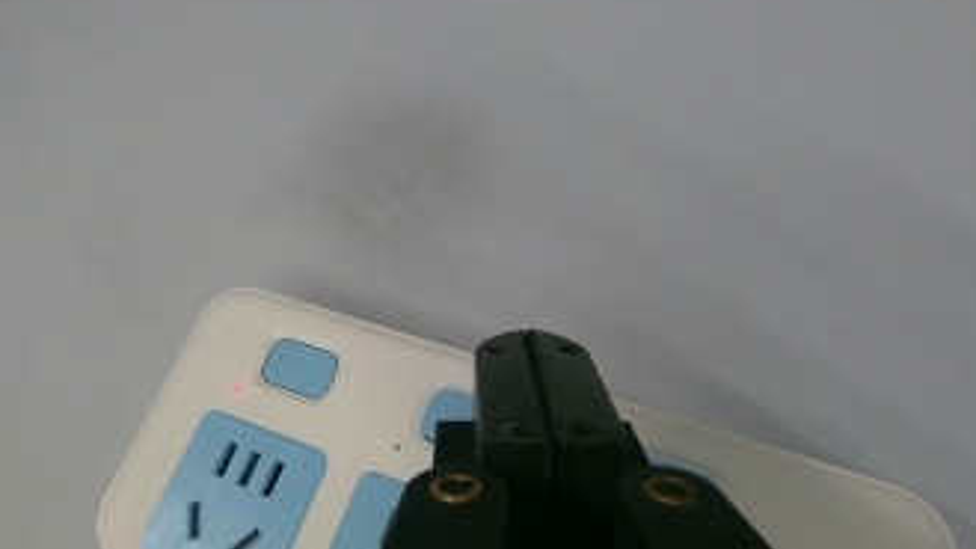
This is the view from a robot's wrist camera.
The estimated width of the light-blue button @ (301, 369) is 0.4 inches.
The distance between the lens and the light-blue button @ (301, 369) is 5.8 inches.
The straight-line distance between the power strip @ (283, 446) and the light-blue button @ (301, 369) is 0.7 inches.
